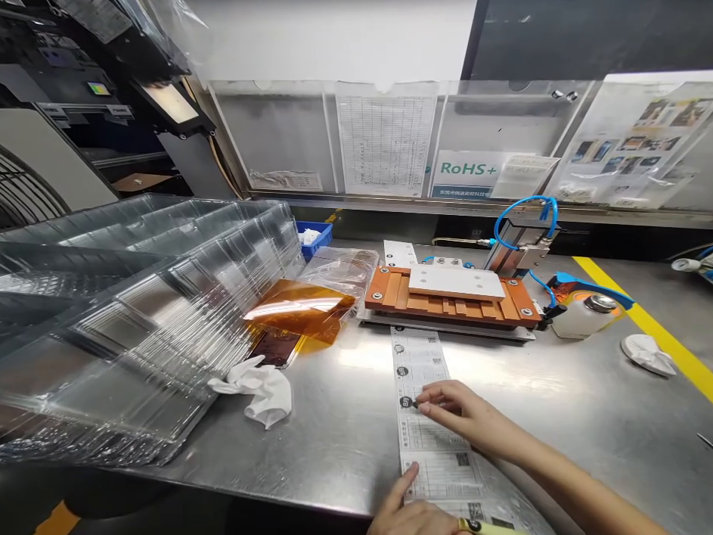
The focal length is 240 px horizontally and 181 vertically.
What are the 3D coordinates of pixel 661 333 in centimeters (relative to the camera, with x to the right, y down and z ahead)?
(62.7, 18.0, 42.6)

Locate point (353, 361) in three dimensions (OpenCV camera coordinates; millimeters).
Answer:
(-3, 220, 422)

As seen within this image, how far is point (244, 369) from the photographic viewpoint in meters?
0.379

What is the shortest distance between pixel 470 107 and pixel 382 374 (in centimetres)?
69.5

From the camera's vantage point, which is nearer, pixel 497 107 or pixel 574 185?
pixel 497 107

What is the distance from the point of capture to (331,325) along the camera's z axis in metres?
0.481

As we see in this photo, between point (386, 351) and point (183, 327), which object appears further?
point (386, 351)

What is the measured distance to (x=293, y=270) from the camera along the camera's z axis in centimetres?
57.3

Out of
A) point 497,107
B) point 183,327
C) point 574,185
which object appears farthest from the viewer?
point 574,185

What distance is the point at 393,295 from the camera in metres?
0.440

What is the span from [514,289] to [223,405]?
554 mm

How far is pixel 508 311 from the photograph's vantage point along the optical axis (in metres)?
0.391

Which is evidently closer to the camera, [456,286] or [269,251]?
[456,286]

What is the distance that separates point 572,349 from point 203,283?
2.089 feet

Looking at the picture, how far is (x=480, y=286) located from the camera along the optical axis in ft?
1.353

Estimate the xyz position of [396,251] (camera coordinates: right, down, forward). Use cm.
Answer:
(12.5, -6.6, 72.1)

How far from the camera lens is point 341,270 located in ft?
1.900

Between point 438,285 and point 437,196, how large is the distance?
36.4 cm

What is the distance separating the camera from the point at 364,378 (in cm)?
39.2

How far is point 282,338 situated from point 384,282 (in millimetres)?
236

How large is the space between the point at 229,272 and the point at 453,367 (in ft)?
1.362

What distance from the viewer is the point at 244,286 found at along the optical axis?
40.0 cm

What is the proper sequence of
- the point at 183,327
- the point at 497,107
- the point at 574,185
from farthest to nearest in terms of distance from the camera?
the point at 574,185
the point at 497,107
the point at 183,327
